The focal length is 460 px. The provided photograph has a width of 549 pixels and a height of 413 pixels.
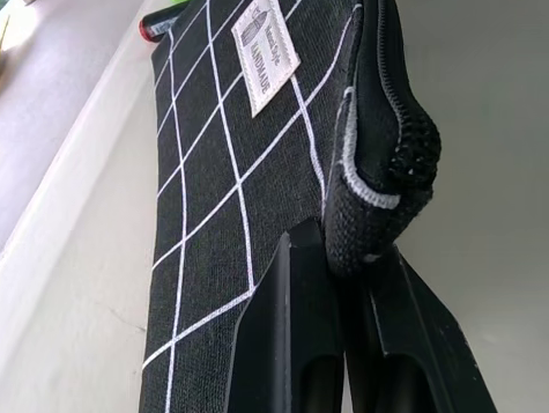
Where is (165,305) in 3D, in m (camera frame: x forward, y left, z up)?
(0.160, 0.038, -0.035)

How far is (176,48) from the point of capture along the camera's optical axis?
24.1 cm

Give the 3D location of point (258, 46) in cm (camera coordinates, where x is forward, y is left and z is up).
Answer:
(16.7, 0.6, 5.8)

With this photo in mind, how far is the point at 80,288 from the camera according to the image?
0.651 ft

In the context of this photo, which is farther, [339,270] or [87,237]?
[87,237]

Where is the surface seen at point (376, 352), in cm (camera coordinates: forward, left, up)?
(6.2, -1.4, -2.0)

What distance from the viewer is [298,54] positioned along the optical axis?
0.139 m

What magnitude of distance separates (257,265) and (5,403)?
5.05 inches

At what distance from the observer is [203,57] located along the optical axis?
0.208 meters

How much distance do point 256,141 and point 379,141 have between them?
0.083 metres

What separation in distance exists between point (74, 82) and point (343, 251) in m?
0.344

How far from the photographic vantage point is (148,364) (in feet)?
0.502

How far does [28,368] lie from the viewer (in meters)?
0.184

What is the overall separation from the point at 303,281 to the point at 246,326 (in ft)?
0.036

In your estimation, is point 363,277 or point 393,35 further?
point 393,35

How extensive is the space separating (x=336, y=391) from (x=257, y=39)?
13.7cm

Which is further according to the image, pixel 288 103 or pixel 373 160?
pixel 288 103

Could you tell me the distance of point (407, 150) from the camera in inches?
2.47

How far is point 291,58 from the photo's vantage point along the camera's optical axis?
0.142m

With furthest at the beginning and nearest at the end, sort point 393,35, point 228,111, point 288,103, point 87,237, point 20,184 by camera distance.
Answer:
point 20,184
point 87,237
point 228,111
point 288,103
point 393,35

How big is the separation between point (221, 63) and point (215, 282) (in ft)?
0.320

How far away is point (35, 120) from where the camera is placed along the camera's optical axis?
1.135ft

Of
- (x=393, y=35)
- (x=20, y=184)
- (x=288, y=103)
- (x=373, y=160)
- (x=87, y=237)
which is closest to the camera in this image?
(x=373, y=160)
